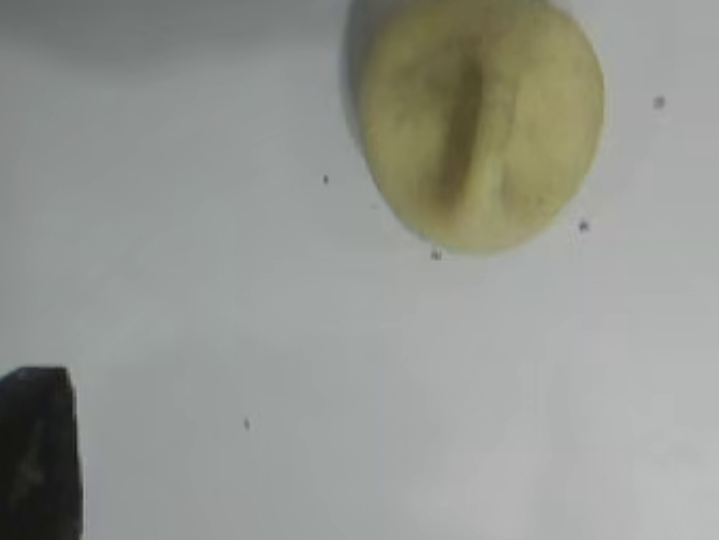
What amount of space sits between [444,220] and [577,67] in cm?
4.6

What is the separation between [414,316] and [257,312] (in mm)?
39

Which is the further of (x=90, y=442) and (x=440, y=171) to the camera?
(x=90, y=442)

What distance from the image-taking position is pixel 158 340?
28.1 cm

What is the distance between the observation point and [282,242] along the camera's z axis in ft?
0.91

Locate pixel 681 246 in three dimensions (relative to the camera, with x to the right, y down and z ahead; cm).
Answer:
(8.1, -0.6, 27.2)

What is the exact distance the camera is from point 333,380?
28.0 centimetres

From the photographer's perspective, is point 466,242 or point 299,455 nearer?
point 466,242

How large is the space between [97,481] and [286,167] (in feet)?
0.30

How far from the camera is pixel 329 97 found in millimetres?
272

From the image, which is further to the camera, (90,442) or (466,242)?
(90,442)

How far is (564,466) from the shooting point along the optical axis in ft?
0.92

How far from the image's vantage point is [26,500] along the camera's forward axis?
0.11 metres

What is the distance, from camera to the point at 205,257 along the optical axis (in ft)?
0.91

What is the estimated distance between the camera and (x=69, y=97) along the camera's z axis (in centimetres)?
27.5

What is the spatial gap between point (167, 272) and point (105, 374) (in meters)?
0.03

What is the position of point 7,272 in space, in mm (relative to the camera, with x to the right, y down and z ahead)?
(-86, 0, 281)

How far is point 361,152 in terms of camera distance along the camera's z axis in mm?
273

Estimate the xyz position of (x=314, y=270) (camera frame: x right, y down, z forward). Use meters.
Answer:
(-0.011, 0.000, 0.277)

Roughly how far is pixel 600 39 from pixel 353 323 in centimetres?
9.5

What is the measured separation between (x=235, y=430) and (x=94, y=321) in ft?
0.14
